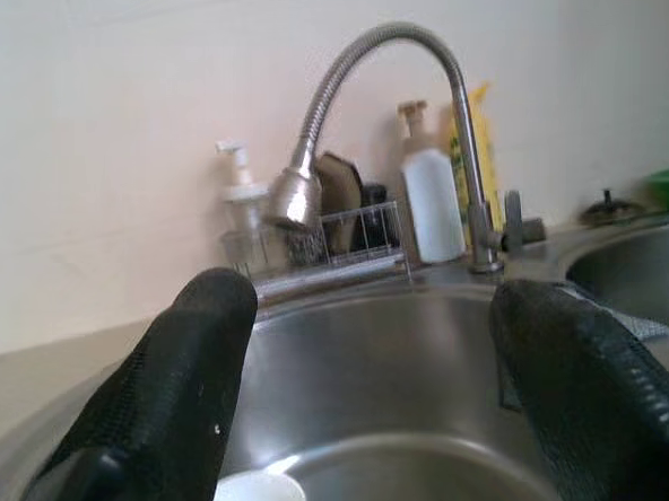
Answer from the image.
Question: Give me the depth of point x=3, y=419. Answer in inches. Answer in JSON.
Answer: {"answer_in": 14.5}

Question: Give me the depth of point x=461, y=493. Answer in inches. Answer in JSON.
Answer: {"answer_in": 16.8}

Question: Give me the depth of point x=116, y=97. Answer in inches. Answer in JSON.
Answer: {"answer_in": 21.5}

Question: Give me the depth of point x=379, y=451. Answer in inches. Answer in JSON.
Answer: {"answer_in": 19.2}

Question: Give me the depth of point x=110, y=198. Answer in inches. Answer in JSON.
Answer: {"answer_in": 22.1}

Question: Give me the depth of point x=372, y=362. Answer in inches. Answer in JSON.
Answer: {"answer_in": 19.3}

